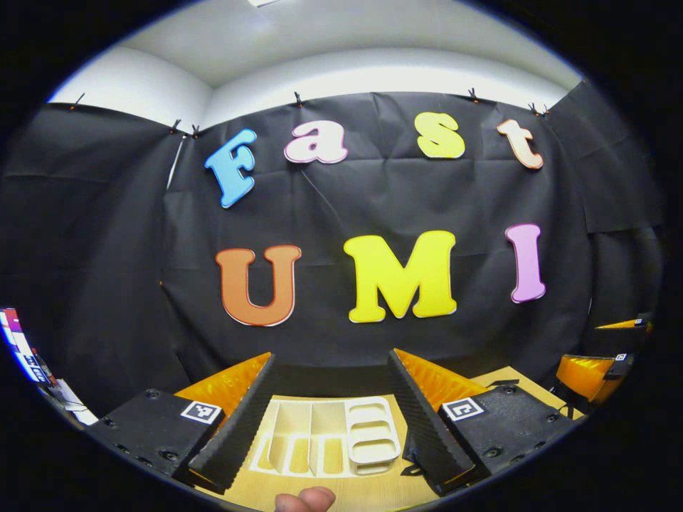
**Question:** From pixel (232, 256), how far is pixel (491, 286), in cm?
**Answer:** About 89 centimetres.

**Question:** in the picture how much farther away pixel (427, 101) is than pixel (491, 286)
Measure in cm.
**Answer:** About 17 centimetres.

**Question:** I need to know which of pixel (485, 220) and pixel (341, 96) is farther from the camera.
**Answer:** Pixel (341, 96).

**Question:** Of pixel (508, 254) and pixel (276, 178), which is a longer way from the camera?
**Answer:** Pixel (276, 178).

